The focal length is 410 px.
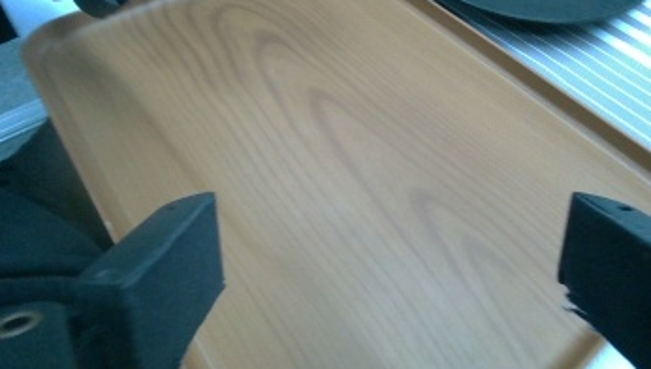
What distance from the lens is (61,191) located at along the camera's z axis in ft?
0.906

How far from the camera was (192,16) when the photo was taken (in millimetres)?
321

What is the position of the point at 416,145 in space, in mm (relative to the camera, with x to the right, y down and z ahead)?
(55, -23, 244)

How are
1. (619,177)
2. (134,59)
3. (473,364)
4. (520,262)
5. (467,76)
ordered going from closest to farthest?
(473,364), (520,262), (619,177), (467,76), (134,59)

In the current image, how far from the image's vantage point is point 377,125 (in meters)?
0.254

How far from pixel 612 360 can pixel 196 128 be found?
25.3cm

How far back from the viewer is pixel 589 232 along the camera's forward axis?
0.270 feet

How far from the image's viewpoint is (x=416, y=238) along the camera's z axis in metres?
0.211

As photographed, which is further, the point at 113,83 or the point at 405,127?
the point at 113,83

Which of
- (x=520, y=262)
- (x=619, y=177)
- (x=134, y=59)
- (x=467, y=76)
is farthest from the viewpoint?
(x=134, y=59)

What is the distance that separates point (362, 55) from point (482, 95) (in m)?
0.088

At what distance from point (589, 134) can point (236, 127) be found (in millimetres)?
218

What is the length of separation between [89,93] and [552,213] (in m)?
0.296

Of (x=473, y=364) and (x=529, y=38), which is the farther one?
(x=529, y=38)

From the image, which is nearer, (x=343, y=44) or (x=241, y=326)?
(x=241, y=326)

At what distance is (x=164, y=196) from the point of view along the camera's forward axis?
0.763 feet

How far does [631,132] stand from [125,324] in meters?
0.293

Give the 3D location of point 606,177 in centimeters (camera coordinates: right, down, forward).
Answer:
(16.3, -0.4, 22.5)

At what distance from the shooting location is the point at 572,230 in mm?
88

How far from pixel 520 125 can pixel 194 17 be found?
25.0cm

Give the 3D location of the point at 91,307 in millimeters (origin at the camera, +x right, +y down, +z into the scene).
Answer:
(-35, 19, 64)

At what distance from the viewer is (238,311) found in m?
0.195

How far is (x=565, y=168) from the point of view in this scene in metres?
0.229
